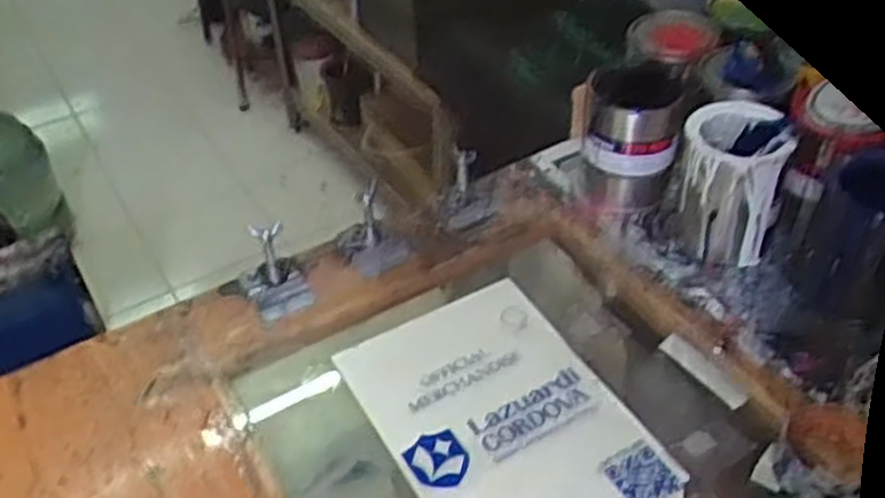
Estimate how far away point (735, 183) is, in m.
0.95
